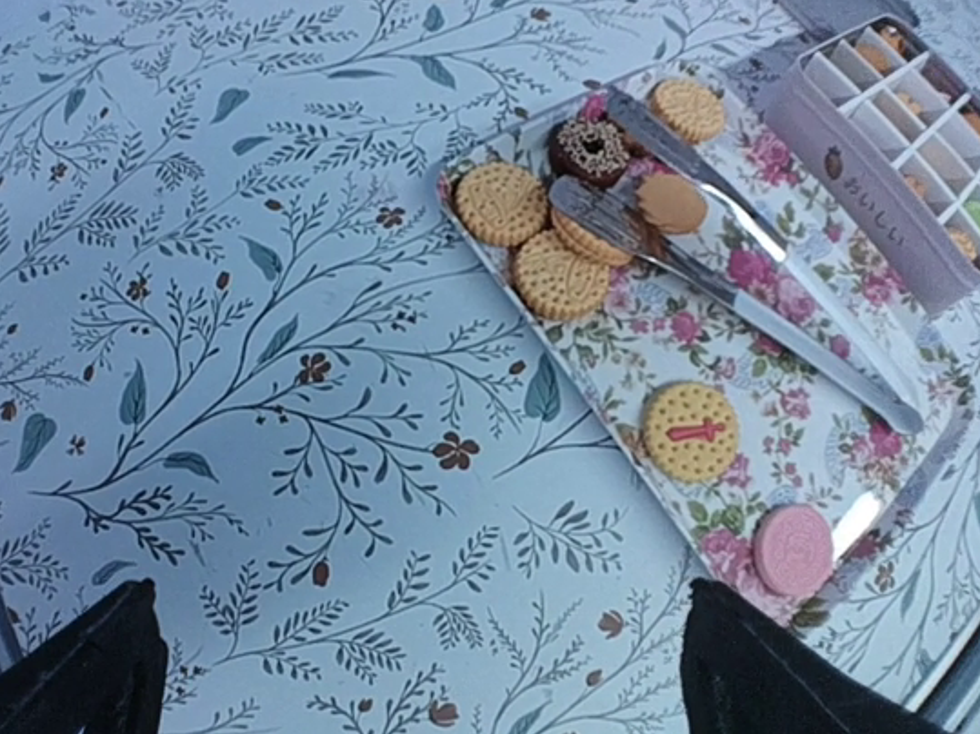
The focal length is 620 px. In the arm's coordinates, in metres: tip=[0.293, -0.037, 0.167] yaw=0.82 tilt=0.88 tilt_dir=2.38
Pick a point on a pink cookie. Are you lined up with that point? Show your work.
Pink cookie: pixel (795, 538)
Where the gripper would land if lowered vertically: (416, 598)
Error right in the image ≈ 0.177 m
Error up in the image ≈ 0.012 m
Image right, in the arm's axes = (cos(yaw), sin(yaw)) = (cos(0.82), sin(0.82)) = (0.682, 0.731)
Image up, in the arm's axes = (-sin(yaw), cos(yaw)) = (-0.731, 0.682)
Move = error right * image right + error up * image up = 0.177 * (0.682, 0.731) + 0.012 * (-0.731, 0.682) = (0.112, 0.138) m
Goal = tip + move = (0.293, -0.037) + (0.112, 0.138) = (0.405, 0.101) m
Length of the move = sqrt(0.112^2 + 0.138^2) = 0.178 m
Lined up (within 0.02 m)? 0.178 >= 0.02, so no
